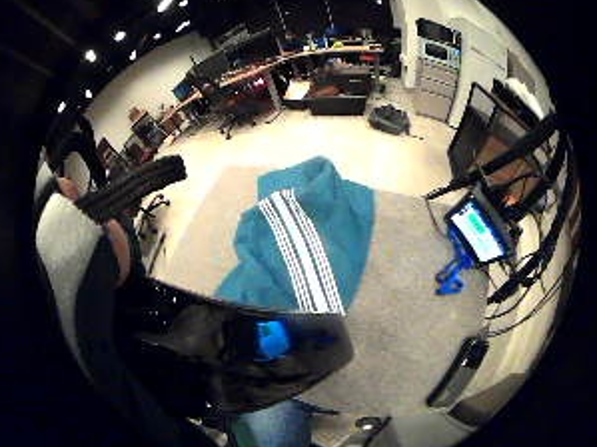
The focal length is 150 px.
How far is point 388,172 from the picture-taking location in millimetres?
957

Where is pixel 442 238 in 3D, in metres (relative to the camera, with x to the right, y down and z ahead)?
(0.280, 0.033, 0.218)

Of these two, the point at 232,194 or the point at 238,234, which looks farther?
the point at 232,194

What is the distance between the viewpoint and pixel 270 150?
143.8cm

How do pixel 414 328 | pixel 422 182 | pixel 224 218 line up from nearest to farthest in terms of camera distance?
pixel 414 328
pixel 224 218
pixel 422 182

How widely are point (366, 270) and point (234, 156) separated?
71.80 inches

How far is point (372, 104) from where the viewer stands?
138.9cm

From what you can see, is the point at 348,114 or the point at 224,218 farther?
the point at 348,114

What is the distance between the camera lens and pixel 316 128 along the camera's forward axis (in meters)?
1.400

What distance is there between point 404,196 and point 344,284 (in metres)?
0.224

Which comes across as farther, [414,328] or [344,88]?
[344,88]

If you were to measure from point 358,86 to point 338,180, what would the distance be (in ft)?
5.323

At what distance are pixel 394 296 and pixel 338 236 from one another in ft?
0.470

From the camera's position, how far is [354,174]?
1033 millimetres

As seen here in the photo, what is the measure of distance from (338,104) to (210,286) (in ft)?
5.979

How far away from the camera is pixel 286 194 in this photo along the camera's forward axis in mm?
239

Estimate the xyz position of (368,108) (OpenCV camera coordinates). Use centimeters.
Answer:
(81.0, -135.0, 136.4)

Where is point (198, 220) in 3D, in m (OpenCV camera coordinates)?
(-0.296, -0.006, 0.399)

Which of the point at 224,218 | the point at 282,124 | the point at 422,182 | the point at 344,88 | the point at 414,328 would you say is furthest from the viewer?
the point at 282,124

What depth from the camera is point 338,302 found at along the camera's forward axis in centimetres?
21.7

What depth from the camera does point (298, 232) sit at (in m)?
0.251

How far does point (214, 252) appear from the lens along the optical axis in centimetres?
33.4

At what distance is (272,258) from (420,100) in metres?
2.117
